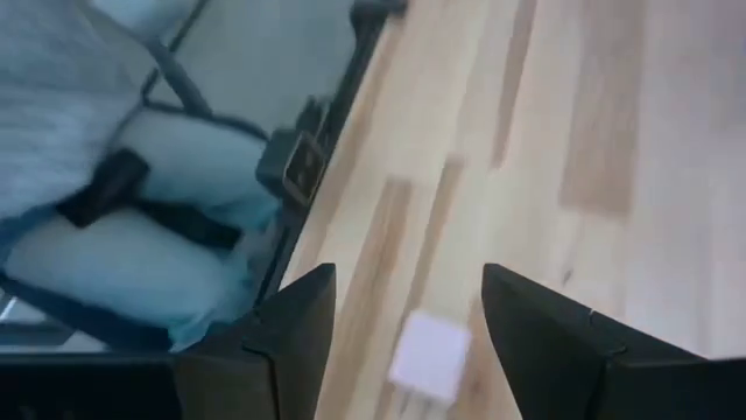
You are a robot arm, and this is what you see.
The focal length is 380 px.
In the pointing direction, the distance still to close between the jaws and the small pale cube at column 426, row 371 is 0.08m.
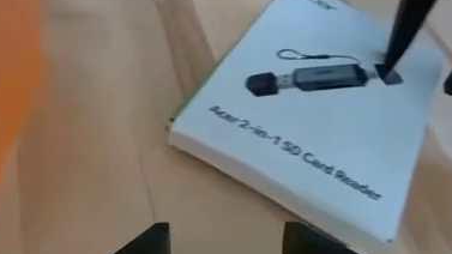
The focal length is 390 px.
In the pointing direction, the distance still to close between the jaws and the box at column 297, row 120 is 0.06m.
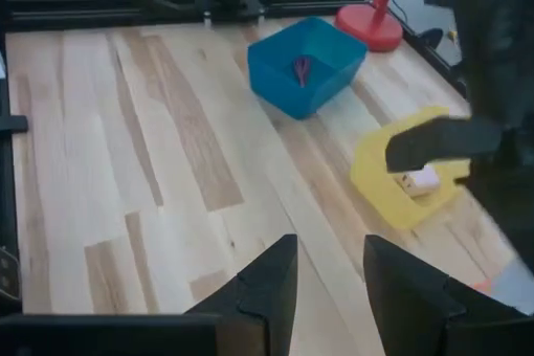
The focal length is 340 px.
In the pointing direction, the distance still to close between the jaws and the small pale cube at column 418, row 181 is 0.34m.
